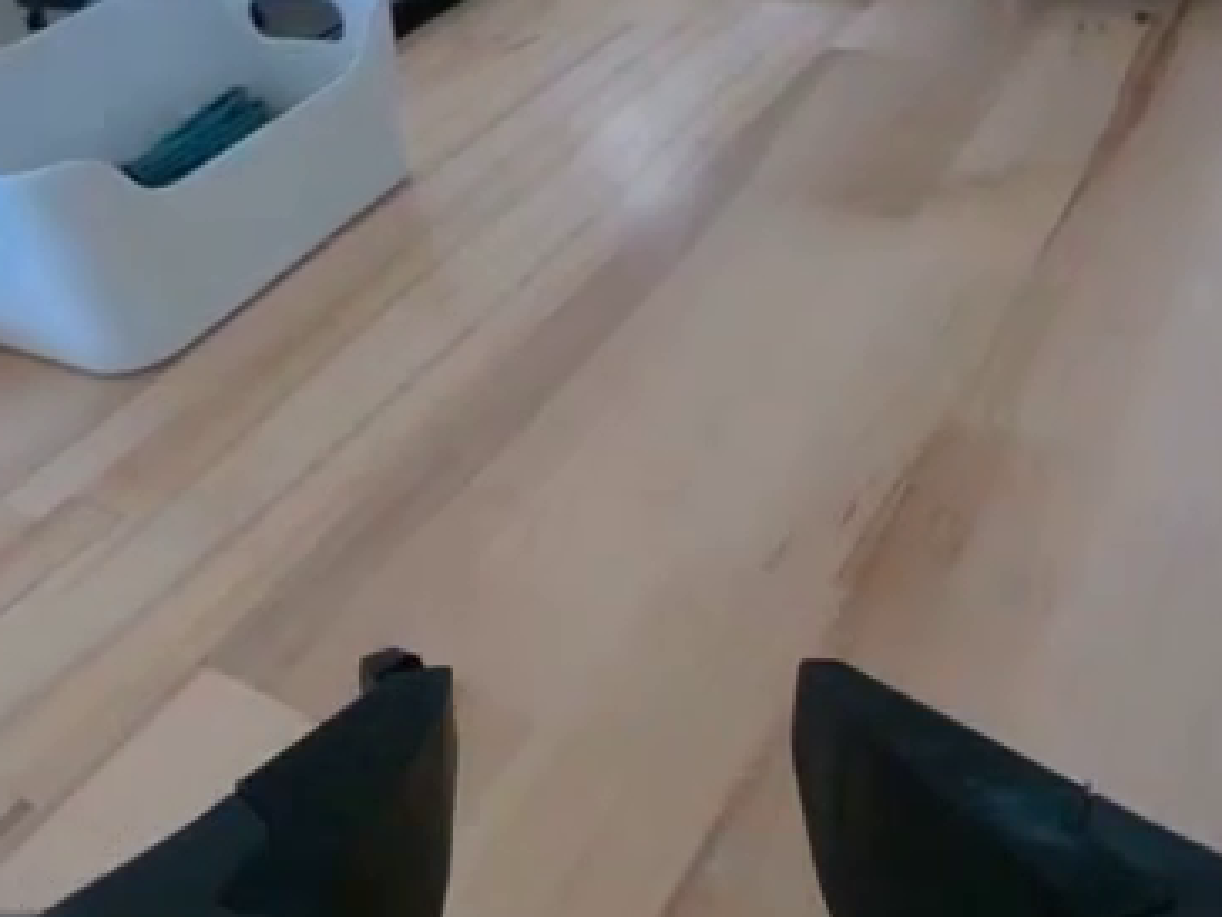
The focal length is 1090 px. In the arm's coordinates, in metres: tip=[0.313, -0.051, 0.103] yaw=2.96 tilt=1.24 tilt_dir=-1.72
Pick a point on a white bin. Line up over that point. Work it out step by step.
White bin: at (112, 263)
Spot straight below the gripper: below the image
Offset right in the image ≈ -0.165 m
Offset up in the image ≈ 0.273 m
Image right, in the arm's axes = (cos(yaw), sin(yaw)) = (cos(2.96), sin(2.96)) = (-0.984, 0.181)
Image up, in the arm's axes = (-sin(yaw), cos(yaw)) = (-0.181, -0.984)
Move = offset right * image right + offset up * image up = -0.165 * (-0.984, 0.181) + 0.273 * (-0.181, -0.984) = (0.113, -0.298) m
New position = tip + move = (0.313, -0.051) + (0.113, -0.298) = (0.426, -0.349) m
Length of the move = sqrt(0.113^2 + (-0.298)^2) = 0.319 m
Lined up before the move (within 0.02 m)? 0.319 >= 0.02, so no
